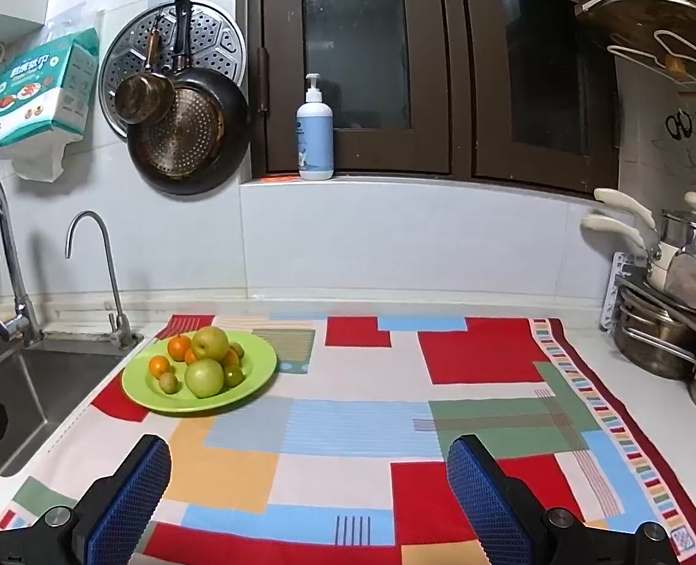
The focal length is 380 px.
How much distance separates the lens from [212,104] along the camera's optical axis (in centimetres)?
53.1

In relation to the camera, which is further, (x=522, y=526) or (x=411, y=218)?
(x=411, y=218)

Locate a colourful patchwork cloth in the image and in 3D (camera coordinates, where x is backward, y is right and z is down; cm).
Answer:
(341,460), at (-35.3, -0.4, 17.9)

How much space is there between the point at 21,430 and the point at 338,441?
1.474 ft

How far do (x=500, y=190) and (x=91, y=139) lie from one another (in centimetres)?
77.7

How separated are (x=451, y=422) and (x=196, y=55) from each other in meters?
0.691

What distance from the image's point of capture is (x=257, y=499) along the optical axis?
0.296 meters

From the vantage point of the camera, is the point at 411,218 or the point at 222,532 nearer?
the point at 222,532

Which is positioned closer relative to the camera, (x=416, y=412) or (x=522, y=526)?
(x=522, y=526)

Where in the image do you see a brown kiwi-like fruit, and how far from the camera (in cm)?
(167, 381), 43.7 cm

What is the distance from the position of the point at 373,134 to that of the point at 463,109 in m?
0.181

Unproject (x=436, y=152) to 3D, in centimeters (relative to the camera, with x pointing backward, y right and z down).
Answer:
(-67.1, 16.8, -24.6)

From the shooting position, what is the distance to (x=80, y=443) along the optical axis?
32.5 cm

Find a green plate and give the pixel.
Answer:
[261,365]

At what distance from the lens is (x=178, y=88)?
519mm

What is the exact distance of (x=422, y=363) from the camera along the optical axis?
54.6cm

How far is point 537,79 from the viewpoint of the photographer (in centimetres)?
62.0

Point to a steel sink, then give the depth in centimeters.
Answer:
[15,386], 45.2 centimeters

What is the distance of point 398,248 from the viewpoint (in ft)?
2.156

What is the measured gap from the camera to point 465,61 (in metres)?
0.612

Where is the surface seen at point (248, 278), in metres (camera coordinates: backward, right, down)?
(-0.675, -0.181, -0.009)
